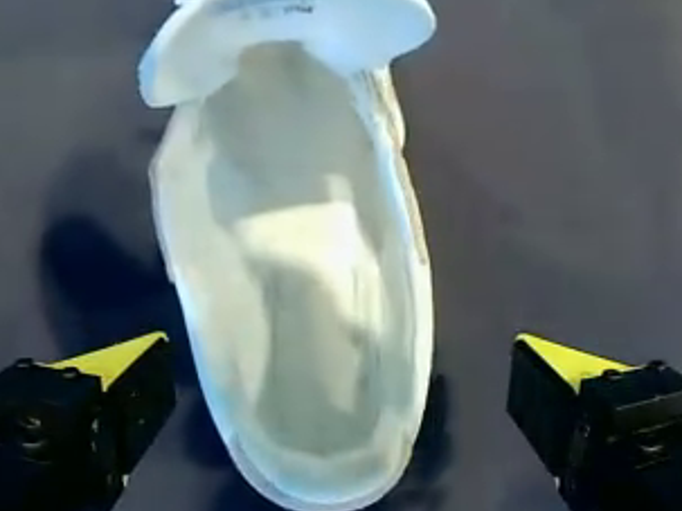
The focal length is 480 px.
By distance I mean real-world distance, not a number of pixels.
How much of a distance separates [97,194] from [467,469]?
0.26 meters

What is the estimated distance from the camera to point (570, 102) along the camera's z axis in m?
0.27

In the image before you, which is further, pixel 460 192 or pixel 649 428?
pixel 460 192

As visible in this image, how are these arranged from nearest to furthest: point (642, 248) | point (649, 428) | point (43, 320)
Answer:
point (649, 428), point (43, 320), point (642, 248)

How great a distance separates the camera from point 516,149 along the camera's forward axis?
0.861 ft

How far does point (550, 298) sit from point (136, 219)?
23.6cm

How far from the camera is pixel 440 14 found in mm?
272

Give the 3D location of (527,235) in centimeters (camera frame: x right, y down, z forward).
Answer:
(10.6, -0.9, 25.6)

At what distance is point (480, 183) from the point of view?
0.26 meters

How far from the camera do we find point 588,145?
10.47 inches

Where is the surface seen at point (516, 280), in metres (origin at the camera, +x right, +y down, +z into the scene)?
(0.097, 0.016, 0.252)

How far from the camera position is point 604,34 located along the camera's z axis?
0.917 ft

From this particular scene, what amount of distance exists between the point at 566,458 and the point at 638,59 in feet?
1.04

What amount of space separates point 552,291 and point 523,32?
6.69 inches

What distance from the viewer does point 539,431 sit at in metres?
0.10

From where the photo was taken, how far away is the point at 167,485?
22.8cm

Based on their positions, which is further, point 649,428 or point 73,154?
point 73,154

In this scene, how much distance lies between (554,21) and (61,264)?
1.167ft

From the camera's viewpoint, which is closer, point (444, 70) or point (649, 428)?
point (649, 428)

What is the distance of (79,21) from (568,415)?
340mm

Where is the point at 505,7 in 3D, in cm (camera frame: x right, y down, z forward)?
(11.4, -16.4, 27.6)

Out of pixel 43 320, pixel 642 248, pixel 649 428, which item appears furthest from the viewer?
pixel 642 248

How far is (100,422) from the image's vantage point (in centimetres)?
7.4
